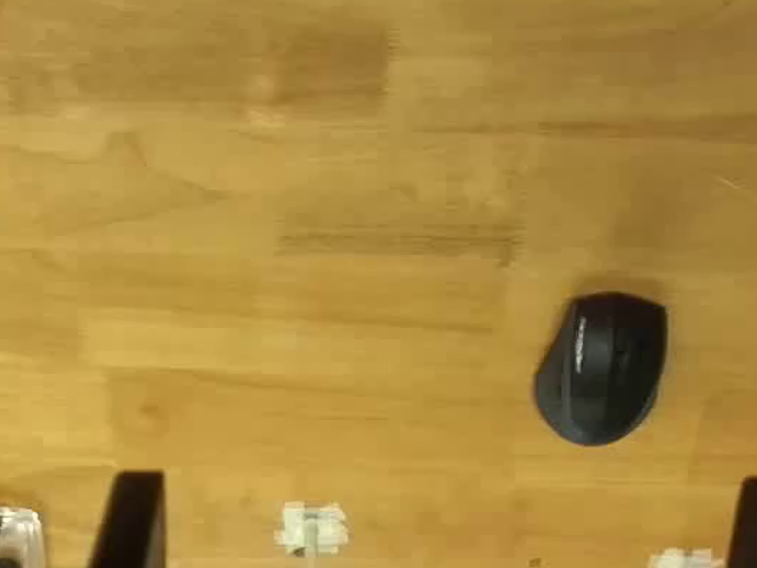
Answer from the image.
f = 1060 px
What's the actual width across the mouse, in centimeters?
around 6 cm

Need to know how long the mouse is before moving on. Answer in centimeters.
around 9 cm

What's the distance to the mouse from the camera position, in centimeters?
around 60 cm

